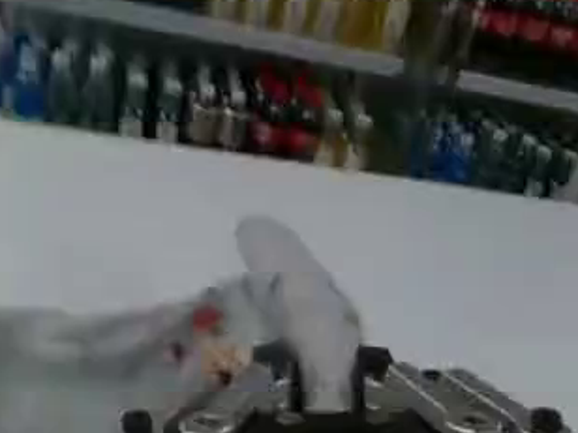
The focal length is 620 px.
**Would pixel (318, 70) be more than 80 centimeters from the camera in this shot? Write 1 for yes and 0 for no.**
1

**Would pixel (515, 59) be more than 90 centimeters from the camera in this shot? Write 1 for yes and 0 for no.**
1

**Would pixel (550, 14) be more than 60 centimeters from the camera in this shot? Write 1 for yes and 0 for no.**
1

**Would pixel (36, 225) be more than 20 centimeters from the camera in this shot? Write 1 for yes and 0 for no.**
1

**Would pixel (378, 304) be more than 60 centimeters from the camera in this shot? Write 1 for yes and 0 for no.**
0

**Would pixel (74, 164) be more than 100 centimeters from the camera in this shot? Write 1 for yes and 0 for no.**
0

